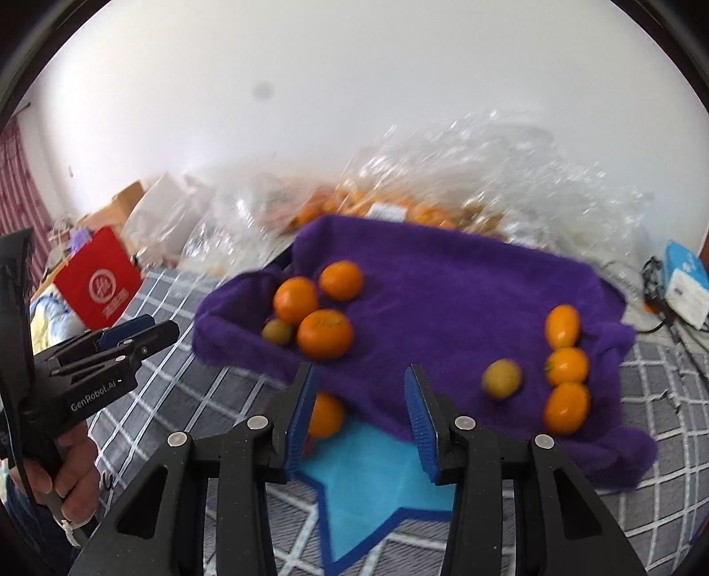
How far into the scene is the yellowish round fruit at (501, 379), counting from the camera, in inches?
Close to 6.2 inches.
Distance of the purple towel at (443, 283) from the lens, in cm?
It's about 26.5 centimeters away.
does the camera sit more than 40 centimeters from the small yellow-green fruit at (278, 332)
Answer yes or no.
no
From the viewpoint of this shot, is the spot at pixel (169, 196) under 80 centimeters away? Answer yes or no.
yes
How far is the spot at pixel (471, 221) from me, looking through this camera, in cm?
Roughly 30.7 centimeters.
